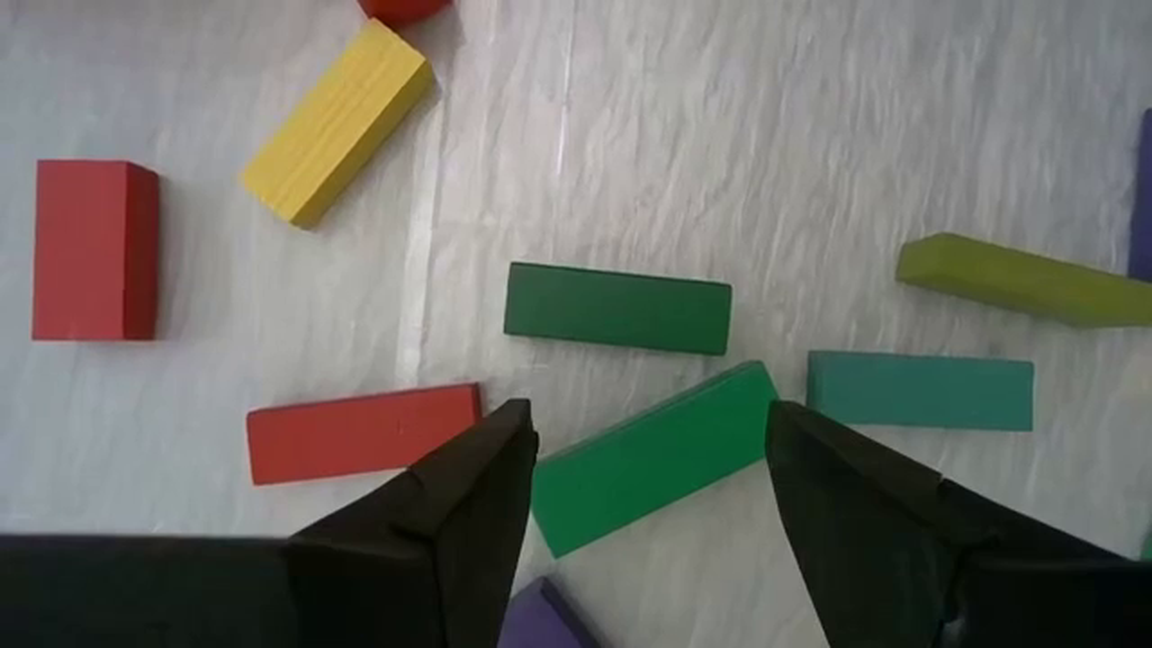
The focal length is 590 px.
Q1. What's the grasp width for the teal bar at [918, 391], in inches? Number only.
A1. 0.9

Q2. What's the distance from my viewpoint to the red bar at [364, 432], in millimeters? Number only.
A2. 191

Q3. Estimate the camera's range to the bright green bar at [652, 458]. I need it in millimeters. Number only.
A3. 192

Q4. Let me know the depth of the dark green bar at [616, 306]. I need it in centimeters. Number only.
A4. 19.4

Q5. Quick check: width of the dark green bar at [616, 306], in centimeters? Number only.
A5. 2.4

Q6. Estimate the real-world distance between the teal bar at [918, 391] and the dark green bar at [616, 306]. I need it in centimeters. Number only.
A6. 10.5

